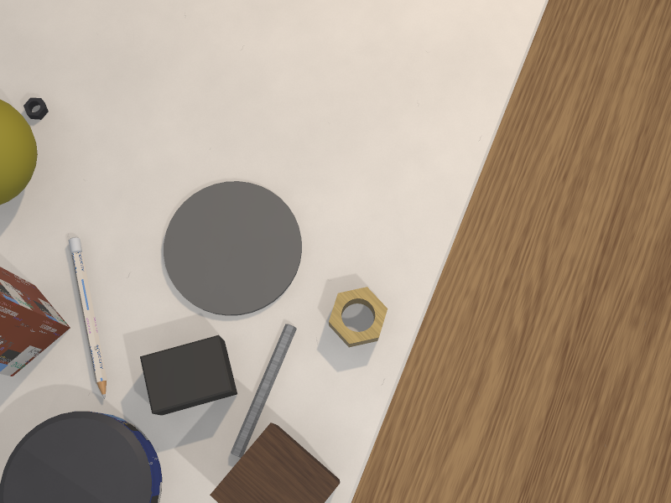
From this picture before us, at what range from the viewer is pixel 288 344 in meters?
0.47

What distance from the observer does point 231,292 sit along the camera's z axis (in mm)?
477

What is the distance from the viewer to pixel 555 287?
4.025 ft

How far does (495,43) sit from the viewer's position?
0.53 meters

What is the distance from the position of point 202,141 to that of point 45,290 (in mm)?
140

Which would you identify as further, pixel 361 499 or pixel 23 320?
pixel 361 499

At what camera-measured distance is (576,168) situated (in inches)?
50.34

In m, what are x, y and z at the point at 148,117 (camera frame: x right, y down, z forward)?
(-0.127, -0.091, 0.512)

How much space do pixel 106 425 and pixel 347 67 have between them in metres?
0.28

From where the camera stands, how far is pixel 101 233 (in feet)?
1.61

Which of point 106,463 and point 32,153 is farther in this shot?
point 32,153

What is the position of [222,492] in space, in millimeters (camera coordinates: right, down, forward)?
(-60, 129, 403)

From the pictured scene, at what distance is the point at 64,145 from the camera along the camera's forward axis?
50.7 cm

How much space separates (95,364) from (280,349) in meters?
0.11

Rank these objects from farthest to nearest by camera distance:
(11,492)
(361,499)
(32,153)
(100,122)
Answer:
(361,499)
(100,122)
(32,153)
(11,492)

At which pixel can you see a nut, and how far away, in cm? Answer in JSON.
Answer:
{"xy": [32, 105], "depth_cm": 51.1}

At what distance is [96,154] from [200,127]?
72mm

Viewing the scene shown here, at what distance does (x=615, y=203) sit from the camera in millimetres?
1263
